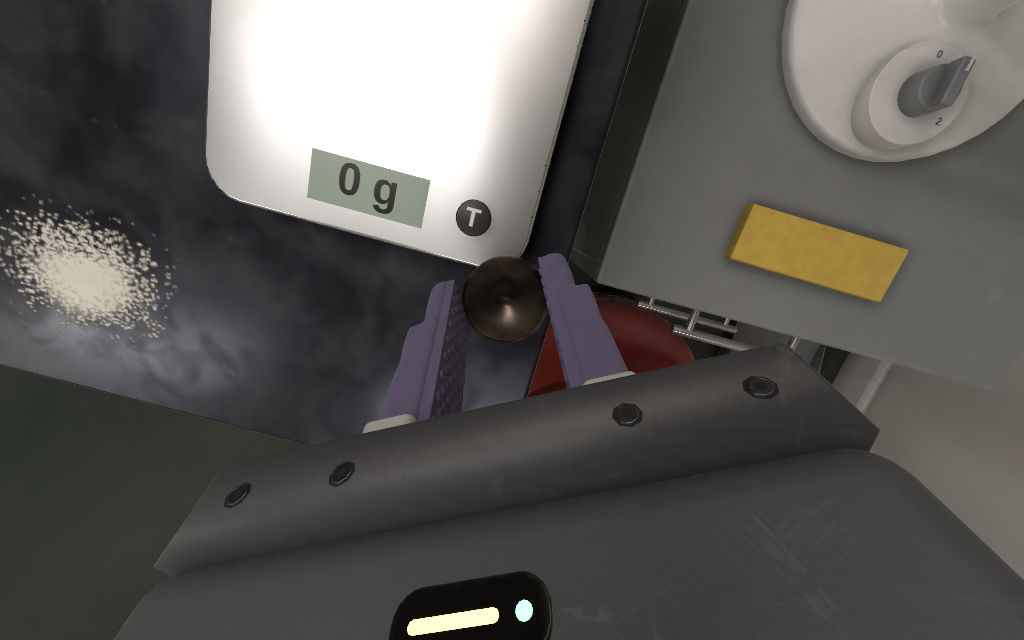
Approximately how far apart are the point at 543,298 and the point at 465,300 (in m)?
0.032

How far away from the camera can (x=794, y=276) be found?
0.331 m

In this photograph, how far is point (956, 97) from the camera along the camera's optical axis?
249 mm

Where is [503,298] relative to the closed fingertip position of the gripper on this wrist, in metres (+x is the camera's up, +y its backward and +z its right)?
(-0.004, 0.003, 0.001)

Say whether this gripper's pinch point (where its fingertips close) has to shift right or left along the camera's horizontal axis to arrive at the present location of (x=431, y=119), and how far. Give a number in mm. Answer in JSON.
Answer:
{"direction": "left", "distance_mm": 34}

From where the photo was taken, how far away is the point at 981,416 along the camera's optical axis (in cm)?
68.9

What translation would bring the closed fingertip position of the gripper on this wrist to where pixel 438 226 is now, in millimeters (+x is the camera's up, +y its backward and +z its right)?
(35, -32, -33)

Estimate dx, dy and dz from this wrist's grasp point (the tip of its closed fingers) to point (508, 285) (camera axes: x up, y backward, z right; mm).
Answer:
(1, 6, 3)

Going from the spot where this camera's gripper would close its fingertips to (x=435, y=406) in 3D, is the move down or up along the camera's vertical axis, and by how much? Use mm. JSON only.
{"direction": "down", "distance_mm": 36}

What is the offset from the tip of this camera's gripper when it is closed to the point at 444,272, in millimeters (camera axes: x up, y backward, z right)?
(14, -56, -35)

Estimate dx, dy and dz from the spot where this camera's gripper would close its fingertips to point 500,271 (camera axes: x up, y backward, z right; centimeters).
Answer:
(0.6, 0.8, 0.0)

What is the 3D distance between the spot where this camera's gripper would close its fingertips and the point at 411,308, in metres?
0.084

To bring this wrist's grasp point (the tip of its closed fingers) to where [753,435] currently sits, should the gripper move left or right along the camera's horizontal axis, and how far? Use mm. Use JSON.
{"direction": "right", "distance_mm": 38}

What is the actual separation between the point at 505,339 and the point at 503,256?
0.035 metres

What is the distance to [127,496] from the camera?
1.210 metres

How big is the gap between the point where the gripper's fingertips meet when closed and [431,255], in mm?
73

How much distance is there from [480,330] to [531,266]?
0.111 ft

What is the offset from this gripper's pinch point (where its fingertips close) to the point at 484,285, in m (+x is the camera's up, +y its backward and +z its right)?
(0.001, 0.006, -0.007)

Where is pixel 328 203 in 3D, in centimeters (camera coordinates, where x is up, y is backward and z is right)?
(6.0, -18.4, -9.4)

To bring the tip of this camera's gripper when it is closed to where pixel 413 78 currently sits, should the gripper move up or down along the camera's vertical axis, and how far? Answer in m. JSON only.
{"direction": "up", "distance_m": 0.099}
